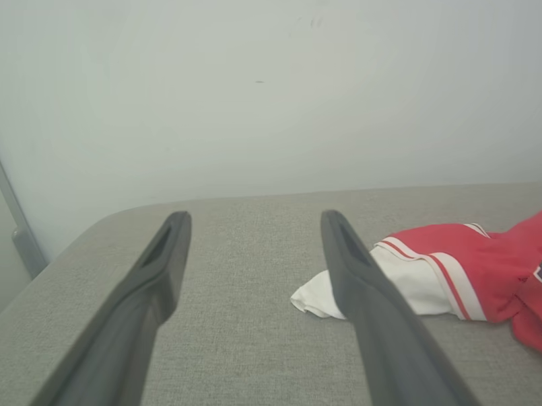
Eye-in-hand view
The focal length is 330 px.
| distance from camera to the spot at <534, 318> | 9.5 inches. |
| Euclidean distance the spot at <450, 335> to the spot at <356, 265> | 9.2 inches. |
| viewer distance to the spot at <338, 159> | 26.6 inches. |
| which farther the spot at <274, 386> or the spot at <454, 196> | The spot at <454, 196>. |
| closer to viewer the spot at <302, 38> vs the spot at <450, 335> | The spot at <450, 335>. |
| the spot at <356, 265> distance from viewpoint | 3.2 inches. |
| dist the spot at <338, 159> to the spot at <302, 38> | 9.4 inches. |
